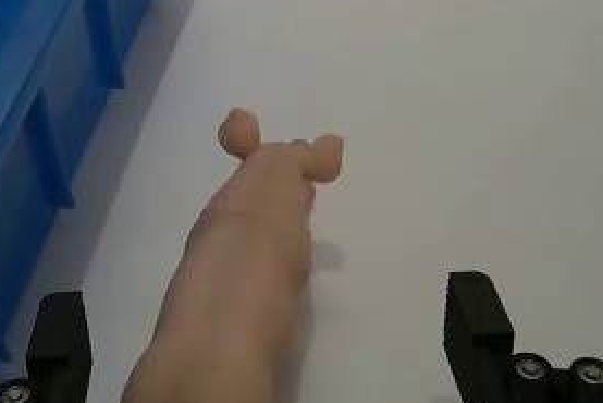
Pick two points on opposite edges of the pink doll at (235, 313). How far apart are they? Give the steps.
Physical span ~ 3.0 cm
Endpoints: (164, 298), (303, 328)
Span in the image = sqrt((303 - 164)**2 + (328 - 298)**2) = 142 px
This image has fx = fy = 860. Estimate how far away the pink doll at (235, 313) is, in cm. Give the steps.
Distance from the camera = focal length * physical span / span in the image = 860 * 3.0 / 142 = 18.2 cm
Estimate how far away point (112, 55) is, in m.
0.257
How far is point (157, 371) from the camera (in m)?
0.162
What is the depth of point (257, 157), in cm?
20.3
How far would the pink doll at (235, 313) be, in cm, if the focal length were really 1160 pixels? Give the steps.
Distance from the camera = focal length * physical span / span in the image = 1160 * 3.0 / 142 = 24.5 cm
